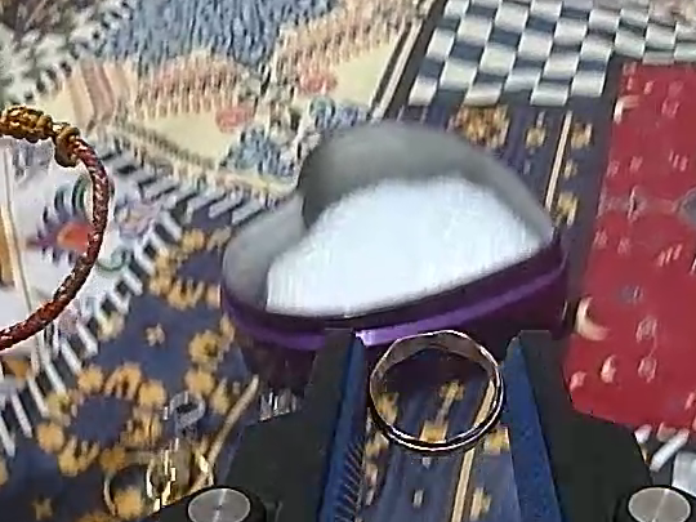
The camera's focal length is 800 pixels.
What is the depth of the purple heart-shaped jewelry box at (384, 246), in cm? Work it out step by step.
Real size ≈ 9.6 cm
Edges: (222, 274), (549, 218)
Apparent size = √((549 − 222)² + (274 − 218)²) = 332 px
Distance from the camera = focal length × real size / apparent size = 800 × 9.6 / 332 = 23.1 cm
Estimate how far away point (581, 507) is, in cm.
7.6
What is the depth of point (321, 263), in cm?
23.4
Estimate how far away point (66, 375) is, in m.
0.233
